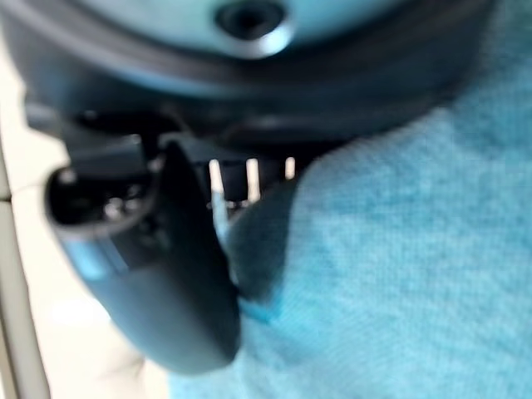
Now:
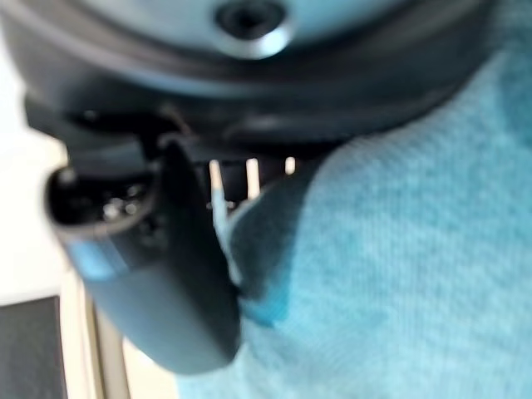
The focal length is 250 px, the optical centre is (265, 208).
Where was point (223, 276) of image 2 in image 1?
on the gripper
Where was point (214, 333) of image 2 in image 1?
on the gripper
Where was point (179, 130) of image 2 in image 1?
on the gripper
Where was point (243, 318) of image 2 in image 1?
moved
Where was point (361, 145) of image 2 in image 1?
moved
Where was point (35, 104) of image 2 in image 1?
on the gripper
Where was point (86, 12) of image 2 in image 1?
on the gripper
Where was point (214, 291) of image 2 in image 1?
on the gripper
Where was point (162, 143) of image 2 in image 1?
on the gripper
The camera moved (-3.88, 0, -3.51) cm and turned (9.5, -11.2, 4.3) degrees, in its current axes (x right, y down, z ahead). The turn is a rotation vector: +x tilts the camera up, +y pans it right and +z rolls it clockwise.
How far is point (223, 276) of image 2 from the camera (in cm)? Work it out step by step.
In image 1: it moves with the camera, so can't triangulate
Depth by eye ≈ 8.2 cm
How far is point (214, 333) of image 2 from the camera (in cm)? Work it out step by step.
In image 1: it moves with the camera, so can't triangulate
Depth by eye ≈ 8.2 cm
